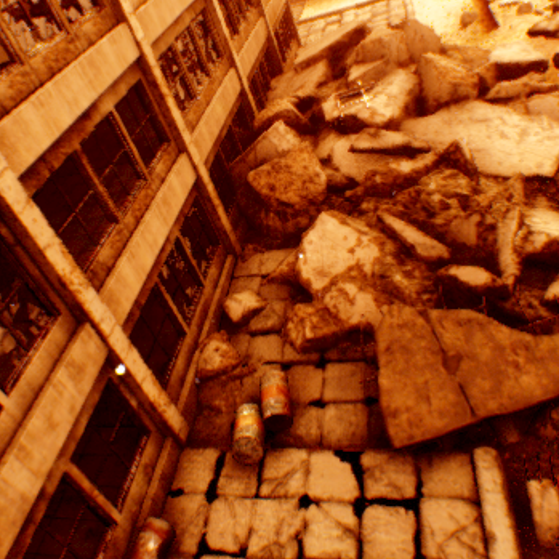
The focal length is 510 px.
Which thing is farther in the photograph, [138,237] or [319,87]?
[319,87]

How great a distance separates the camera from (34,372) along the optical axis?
22.5 feet

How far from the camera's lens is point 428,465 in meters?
8.44

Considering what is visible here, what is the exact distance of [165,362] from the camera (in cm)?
1104

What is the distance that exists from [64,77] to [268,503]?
745cm

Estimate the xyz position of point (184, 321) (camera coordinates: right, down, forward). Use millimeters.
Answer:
(-2189, 872, 11847)

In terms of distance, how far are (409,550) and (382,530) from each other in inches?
16.6

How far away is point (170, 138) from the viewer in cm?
1083

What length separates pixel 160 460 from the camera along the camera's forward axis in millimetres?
9441

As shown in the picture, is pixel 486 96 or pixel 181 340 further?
pixel 486 96

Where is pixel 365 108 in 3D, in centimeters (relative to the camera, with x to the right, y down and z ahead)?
(238, -481, 1384)

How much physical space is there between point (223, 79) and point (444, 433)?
10.7m

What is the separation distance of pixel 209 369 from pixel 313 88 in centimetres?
1052

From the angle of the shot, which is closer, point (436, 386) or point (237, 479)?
point (436, 386)

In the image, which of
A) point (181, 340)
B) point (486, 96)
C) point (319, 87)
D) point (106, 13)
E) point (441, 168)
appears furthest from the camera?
point (319, 87)

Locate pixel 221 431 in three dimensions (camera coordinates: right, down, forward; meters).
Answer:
(-1.13, 2.78, 10.15)

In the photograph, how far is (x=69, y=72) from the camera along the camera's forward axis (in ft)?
25.0

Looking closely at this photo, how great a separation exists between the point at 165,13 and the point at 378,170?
611 centimetres

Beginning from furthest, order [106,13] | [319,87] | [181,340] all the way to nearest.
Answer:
[319,87], [181,340], [106,13]

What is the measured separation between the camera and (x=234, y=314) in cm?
1159

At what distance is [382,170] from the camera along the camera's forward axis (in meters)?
11.9

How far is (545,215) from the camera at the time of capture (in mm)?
10986

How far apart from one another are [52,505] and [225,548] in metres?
3.30
